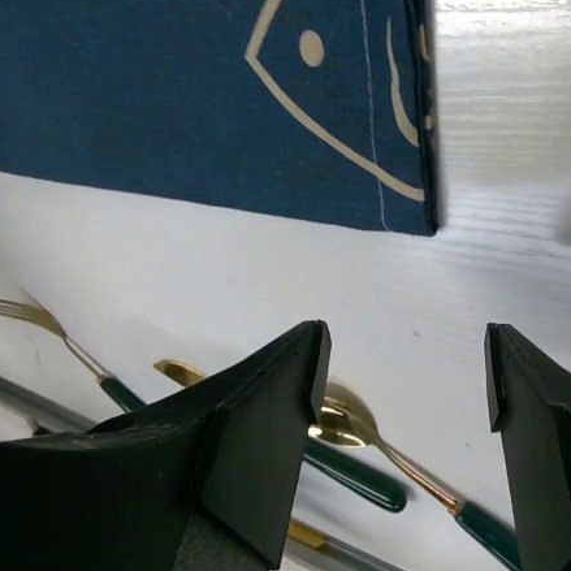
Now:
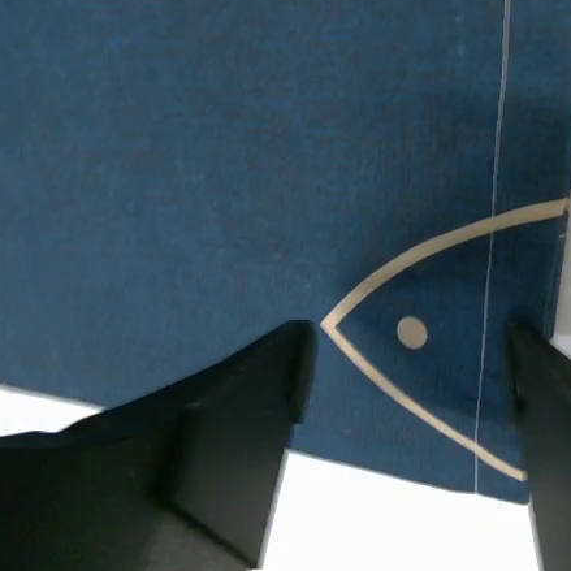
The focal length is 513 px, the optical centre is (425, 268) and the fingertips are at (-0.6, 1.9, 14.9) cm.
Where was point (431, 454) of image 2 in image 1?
[344, 186]
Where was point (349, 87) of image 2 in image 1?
out of view
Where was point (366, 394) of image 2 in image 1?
[286, 128]
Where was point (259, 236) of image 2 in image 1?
out of view
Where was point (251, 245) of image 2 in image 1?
out of view
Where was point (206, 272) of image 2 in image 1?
[156, 18]
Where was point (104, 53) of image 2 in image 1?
out of view
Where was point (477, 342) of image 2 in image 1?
[361, 47]
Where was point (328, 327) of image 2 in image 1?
[251, 58]
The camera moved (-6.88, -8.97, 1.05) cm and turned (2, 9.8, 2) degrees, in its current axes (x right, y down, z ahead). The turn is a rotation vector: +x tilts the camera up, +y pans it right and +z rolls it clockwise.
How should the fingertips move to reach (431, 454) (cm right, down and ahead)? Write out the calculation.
Match in image 1: (344, 186)
Lens distortion: small
Corrected for the turn = (344, 186) rotated by (-2, -9.8, -2) degrees = (249, 206)
Disparity in y = 206 − 454 = -248 px
Pixels from centre = 206 − 268 = -62 px
Depth = (focal length × move down − pixels from centre × move ahead) ÷ disparity = (513 × (-8.97) − (-62) × 1.05) ÷ (-248) = (-4601.61 − (-65.1)) ÷ (-248) = -4536.51 ÷ (-248) = 18.3 cm
Right of the camera = (x − centre x) × depth ÷ focal length = (431 − 425) × 18.3 ÷ 513 = 0.2 cm
Down from the camera = (y − centre y) × depth ÷ focal length = (454 − 268) × 18.3 ÷ 513 = 6.6 cm
Offset = (right, down, depth) − fingertips = (0.2, 6.6, 18.3) − (-0.6, 1.9, 14.9) = (0.8, 4.7, 3.4) cm
Would closing now pinch that exact spot? no
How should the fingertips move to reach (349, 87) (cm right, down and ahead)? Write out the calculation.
Match in image 1: out of view, so can't triangulate
Estimated depth ≈ 13.1 cm
Right of the camera = (x − centre x) × depth ÷ focal length = (349 − 425) × 13.1 ÷ 513 = -1.9 cm
Down from the camera = (y − centre y) × depth ÷ focal length = (87 − 268) × 13.1 ÷ 513 = -4.6 cm
Offset = (right, down, depth) − fingertips = (-1.9, -4.6, 13.1) − (-0.6, 1.9, 14.9) = (-1.3, -6.5, -1.8) cm
Would closing now pinch that exact spot? no
